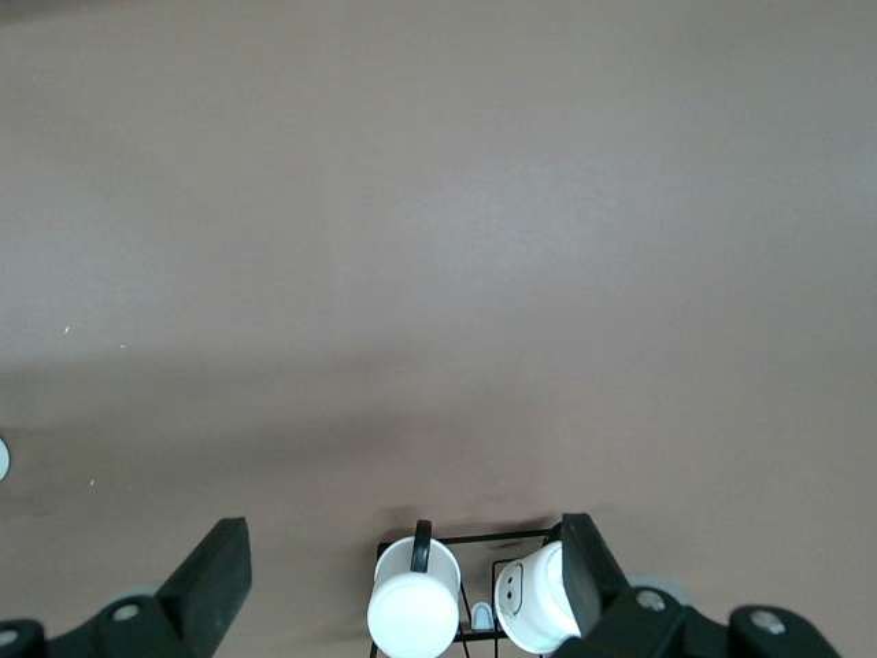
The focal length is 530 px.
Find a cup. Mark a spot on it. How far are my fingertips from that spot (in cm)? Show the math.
Where the fingertips would meet: at (407, 524), depth ≈ 16.4 cm
Cup: at (415, 595), depth ≈ 47.5 cm
Ahead = object depth - fingertip depth = 47.5 - 16.4 = 31.1 cm
Right of the fingertips ≈ -1.3 cm
Down from the fingertips ≈ 17.8 cm
Straight-line distance = √(ahead² + right² + down²) = √(31.1² + (-1.3)² + 17.8²) = 35.9 cm
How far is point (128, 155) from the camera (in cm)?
58.9
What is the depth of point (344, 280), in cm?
60.6
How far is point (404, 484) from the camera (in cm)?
63.2
